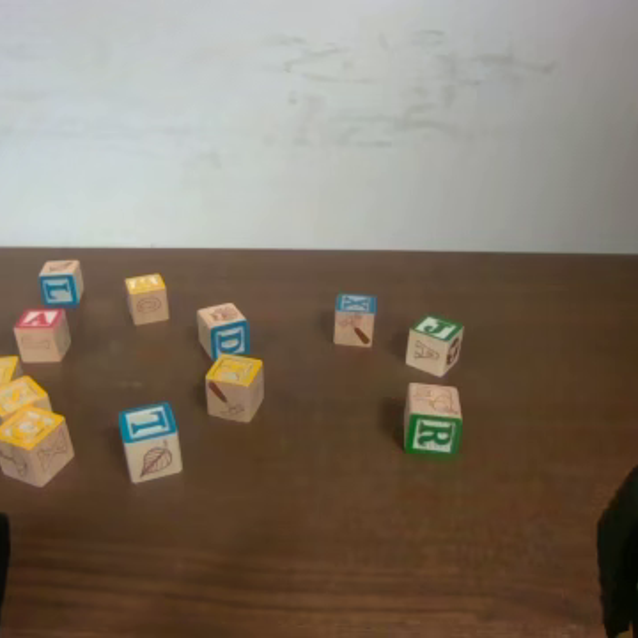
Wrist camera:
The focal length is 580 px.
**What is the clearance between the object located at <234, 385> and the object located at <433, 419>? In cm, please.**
9.3 centimeters

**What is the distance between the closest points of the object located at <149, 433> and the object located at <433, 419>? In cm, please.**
13.2 centimeters

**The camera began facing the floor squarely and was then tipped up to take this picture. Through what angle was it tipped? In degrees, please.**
61°

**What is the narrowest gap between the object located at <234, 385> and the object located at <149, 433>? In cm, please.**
3.8 centimeters

